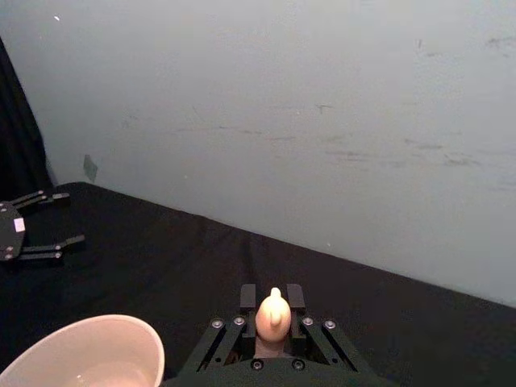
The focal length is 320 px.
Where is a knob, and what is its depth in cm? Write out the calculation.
Location: (274, 311)
Opposite edges: (255, 322), (289, 323)
Apparent size = √((289 - 255)² + (323 - 322)²) = 34 px
Actual size ≈ 1.5 cm
Distance from the camera = focal length · actual size / apparent size = 320 · 1.5 / 34 = 14.1 cm
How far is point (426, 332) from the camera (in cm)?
33.8
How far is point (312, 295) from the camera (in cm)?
40.0
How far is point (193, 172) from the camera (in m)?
0.58
